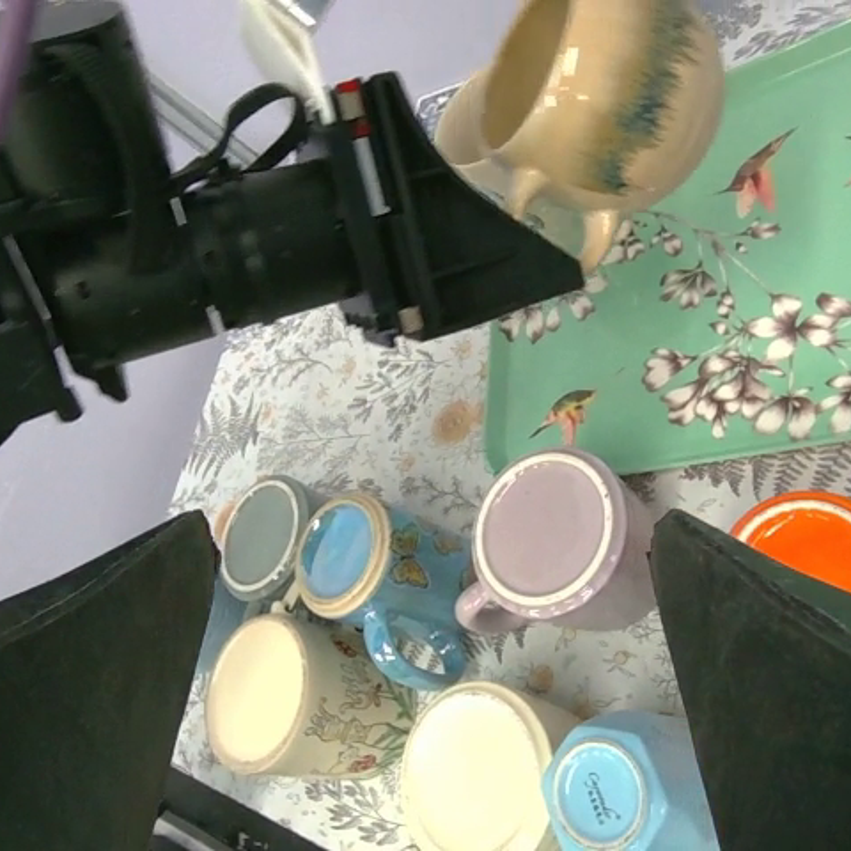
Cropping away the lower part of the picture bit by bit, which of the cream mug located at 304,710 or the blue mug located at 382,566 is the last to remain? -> the blue mug
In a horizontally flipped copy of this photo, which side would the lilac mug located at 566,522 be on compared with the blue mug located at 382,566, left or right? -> left
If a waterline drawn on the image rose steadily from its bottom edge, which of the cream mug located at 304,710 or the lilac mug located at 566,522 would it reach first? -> the cream mug
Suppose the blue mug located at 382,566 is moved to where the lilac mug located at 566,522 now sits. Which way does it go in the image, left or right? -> right
